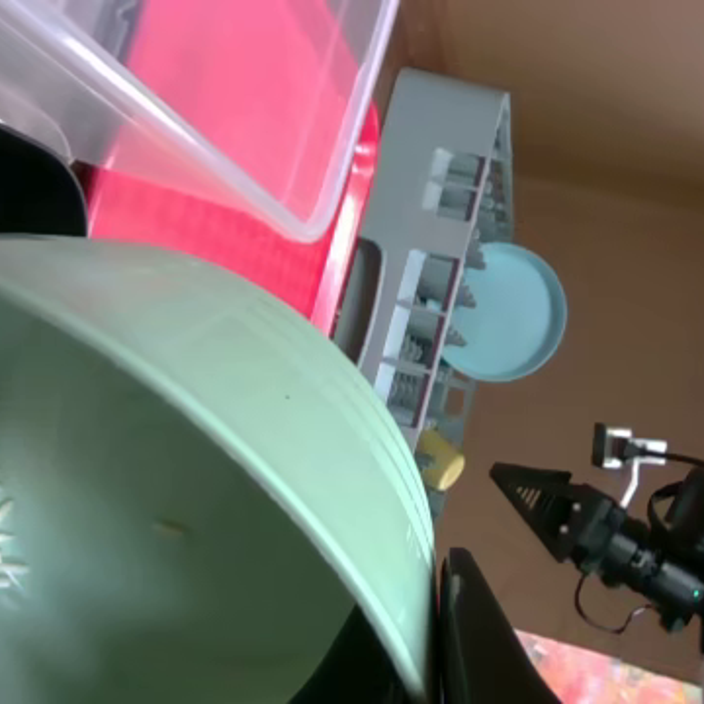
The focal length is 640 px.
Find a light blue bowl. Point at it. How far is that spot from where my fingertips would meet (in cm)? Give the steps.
Where the fingertips would meet: at (426, 578), depth ≈ 9.5 cm
Light blue bowl: at (513, 325), depth ≈ 83.9 cm
Forward = object depth − fingertip depth = 83.9 − 9.5 = 74.4 cm
Right of the fingertips ≈ 10.7 cm
Down from the fingertips ≈ -7.1 cm
Straight-line distance = √(forward² + right² + down²) = √(74.4² + 10.7² + (-7.1)²) = 75.5 cm
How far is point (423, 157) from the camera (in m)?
0.557
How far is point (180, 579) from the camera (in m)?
0.129
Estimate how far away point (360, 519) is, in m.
0.073
